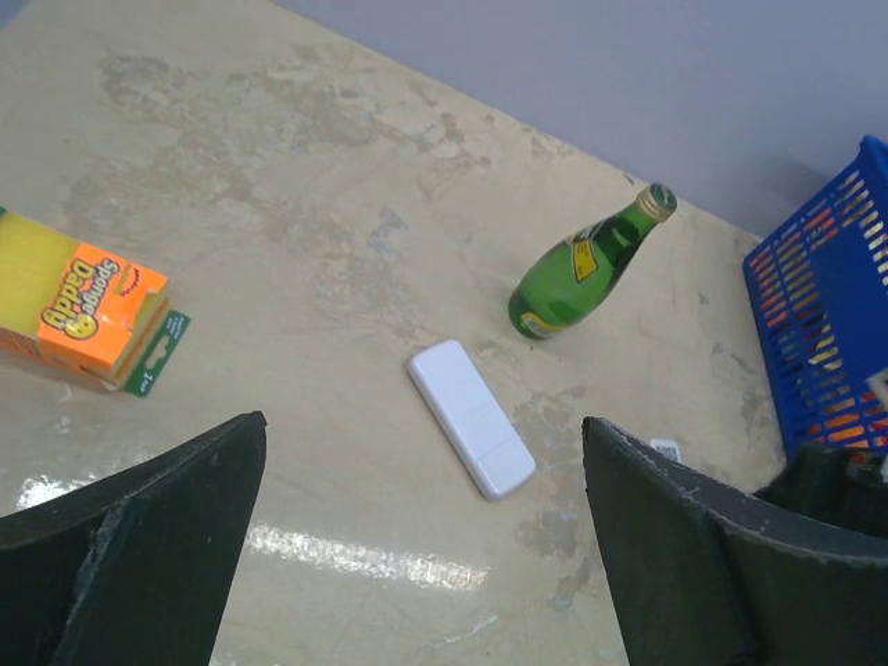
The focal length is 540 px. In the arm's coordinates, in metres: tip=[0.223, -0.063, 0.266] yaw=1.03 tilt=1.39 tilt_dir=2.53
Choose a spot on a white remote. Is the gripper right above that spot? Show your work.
White remote: pixel (466, 410)
Where the gripper would land: (280, 559)
Error right in the picture ≈ 0.128 m
Error up in the picture ≈ 0.121 m
Picture right, in the arm's axes = (cos(yaw), sin(yaw)) = (cos(1.03), sin(1.03)) = (0.515, 0.857)
Picture up, in the arm's axes = (-sin(yaw), cos(yaw)) = (-0.857, 0.515)
Move = error right · picture right + error up · picture up = 0.128 · (0.515, 0.857) + 0.121 · (-0.857, 0.515) = (-0.038, 0.172) m
Goal = tip + move = (0.223, -0.063) + (-0.038, 0.172) = (0.185, 0.109) m
Distance to move = √((-0.038)² + 0.172²) = 0.176 m
Lined up (within 0.02 m)? 0.176 ≥ 0.02, so no
